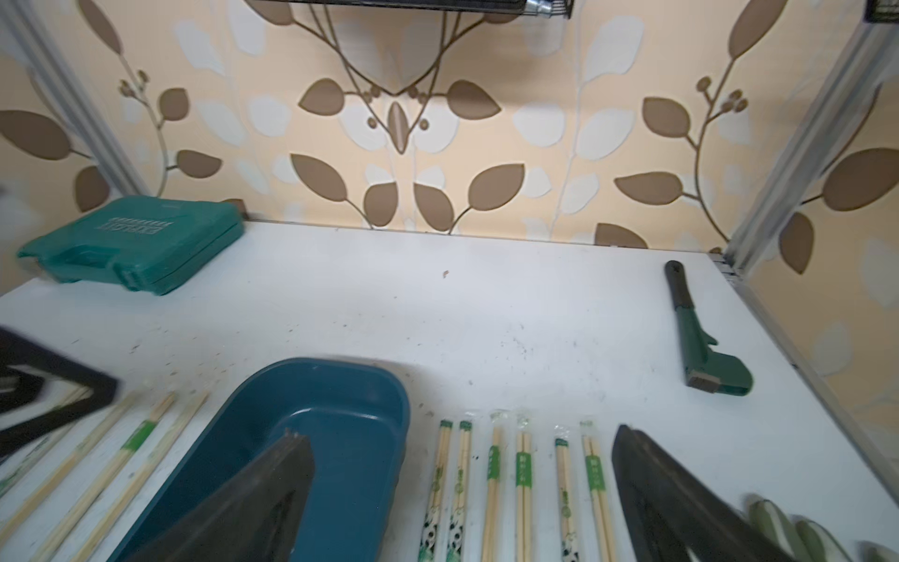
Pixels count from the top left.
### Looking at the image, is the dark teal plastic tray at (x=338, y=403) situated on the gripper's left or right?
Left

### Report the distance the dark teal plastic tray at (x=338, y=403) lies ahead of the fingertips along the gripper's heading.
17.7 cm

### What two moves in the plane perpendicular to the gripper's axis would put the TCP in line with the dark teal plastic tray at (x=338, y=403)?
Left 12.7 cm, down 17.3 cm

